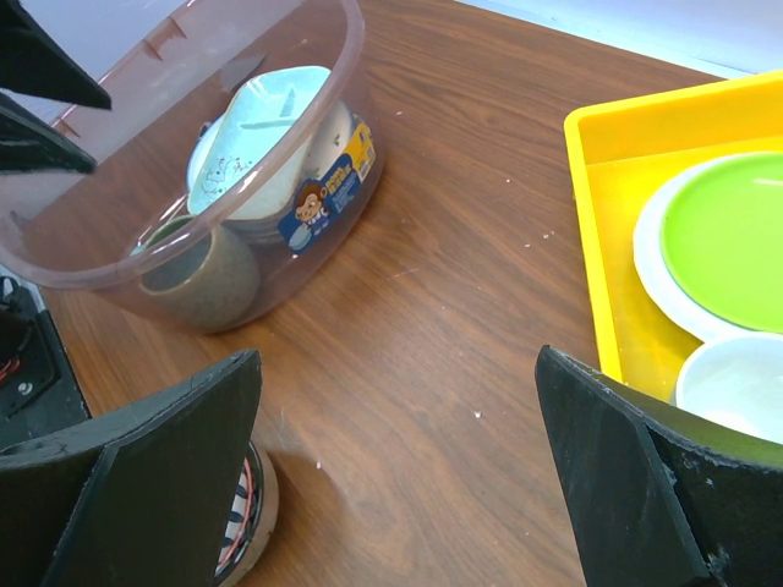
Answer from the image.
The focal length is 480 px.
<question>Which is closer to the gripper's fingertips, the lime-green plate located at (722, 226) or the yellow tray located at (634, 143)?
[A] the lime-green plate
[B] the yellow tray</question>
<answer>A</answer>
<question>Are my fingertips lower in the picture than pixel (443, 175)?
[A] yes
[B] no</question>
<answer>A</answer>
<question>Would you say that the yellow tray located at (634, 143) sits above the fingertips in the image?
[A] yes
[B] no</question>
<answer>A</answer>
